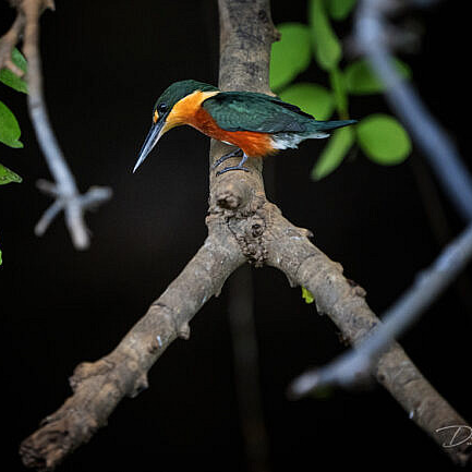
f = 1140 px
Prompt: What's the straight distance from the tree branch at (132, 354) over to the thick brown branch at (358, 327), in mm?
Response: 113

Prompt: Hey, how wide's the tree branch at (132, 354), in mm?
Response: 18

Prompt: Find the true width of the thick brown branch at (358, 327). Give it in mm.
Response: 19

